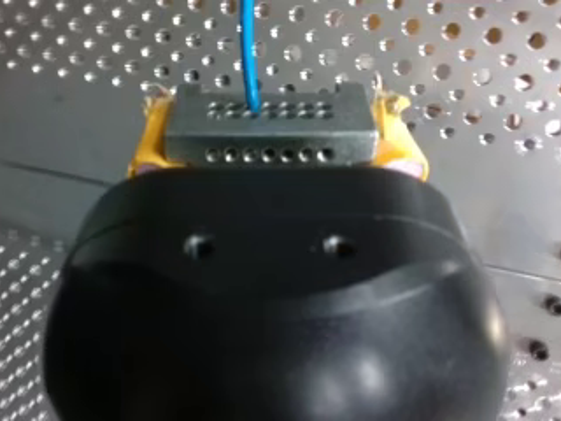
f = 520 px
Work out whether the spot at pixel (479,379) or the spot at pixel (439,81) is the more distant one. the spot at pixel (439,81)
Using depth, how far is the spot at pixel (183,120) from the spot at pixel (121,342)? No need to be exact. 0.07 m
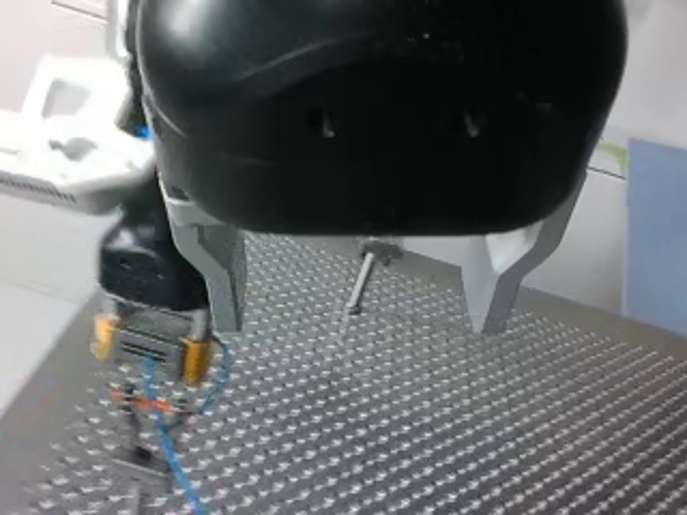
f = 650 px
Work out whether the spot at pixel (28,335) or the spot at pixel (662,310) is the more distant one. the spot at pixel (28,335)
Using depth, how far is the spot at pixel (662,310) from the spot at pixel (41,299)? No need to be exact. 1.36 m
